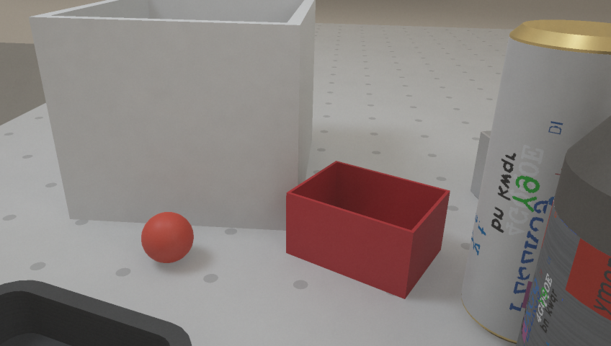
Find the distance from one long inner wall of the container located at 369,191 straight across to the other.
Approx. 2.0in
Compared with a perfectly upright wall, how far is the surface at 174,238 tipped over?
Approx. 26°
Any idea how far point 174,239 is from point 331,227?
Approx. 3.2in
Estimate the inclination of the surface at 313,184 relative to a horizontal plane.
Approx. 90°
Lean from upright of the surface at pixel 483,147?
Approx. 0°
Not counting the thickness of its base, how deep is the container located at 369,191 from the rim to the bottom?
Approx. 1.5in
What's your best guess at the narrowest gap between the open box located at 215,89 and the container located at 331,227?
Approx. 0.3in
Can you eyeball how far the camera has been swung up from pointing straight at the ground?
Approx. 66°
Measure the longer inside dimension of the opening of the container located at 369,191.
Approx. 2.7in
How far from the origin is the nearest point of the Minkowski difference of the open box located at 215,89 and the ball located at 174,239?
Approx. 0.9in
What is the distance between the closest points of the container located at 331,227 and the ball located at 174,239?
Approx. 2.0in
